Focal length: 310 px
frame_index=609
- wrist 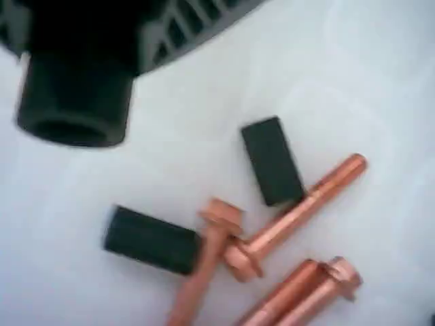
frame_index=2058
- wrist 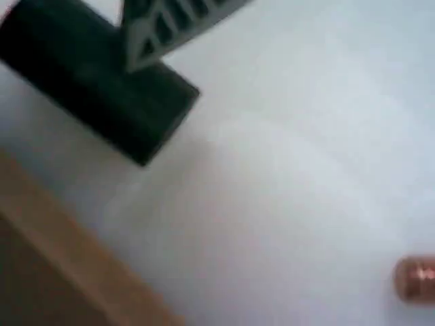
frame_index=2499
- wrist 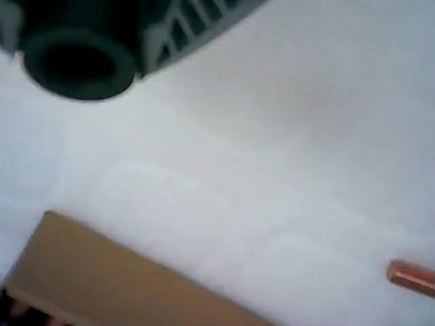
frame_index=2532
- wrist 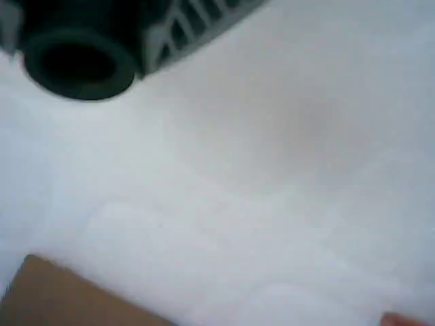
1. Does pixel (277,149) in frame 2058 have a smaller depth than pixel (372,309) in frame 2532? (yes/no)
Yes.
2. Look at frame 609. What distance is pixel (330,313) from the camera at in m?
0.271 m.
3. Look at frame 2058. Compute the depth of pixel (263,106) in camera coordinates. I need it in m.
0.152 m.
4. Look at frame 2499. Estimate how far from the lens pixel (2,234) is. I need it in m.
0.195 m.
